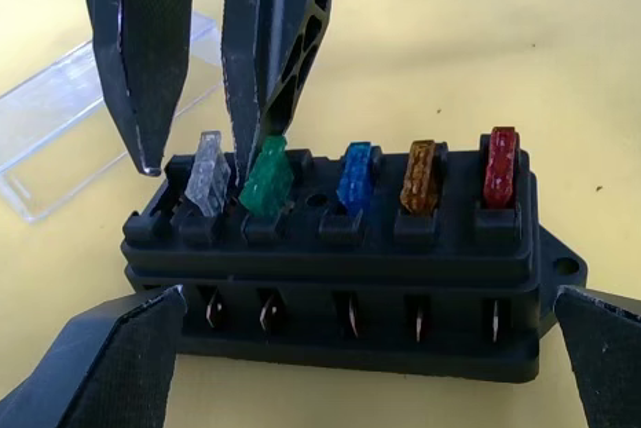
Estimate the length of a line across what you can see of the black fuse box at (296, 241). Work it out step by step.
Actual size ~ 10.3 cm
Edge pixels: (124, 227), (584, 266)
Apparent size = sqrt((584 - 124)**2 + (266 - 227)**2) = 462 px
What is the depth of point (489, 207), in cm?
10.5
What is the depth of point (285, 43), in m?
0.107
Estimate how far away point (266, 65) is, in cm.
10.9
